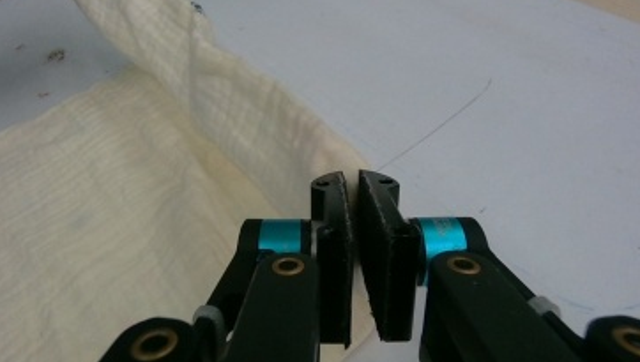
The depth offset of the surface at (541, 37) relative to the surface at (179, 212) is 4.8 centimetres.
The estimated depth of the surface at (382, 37) from the camera is 28.9 centimetres.
From the camera, the surface at (2, 260) is more distant than the surface at (103, 338) by 3.5 centimetres.
By my estimate, the surface at (214, 246) is 20.2 centimetres from the camera.
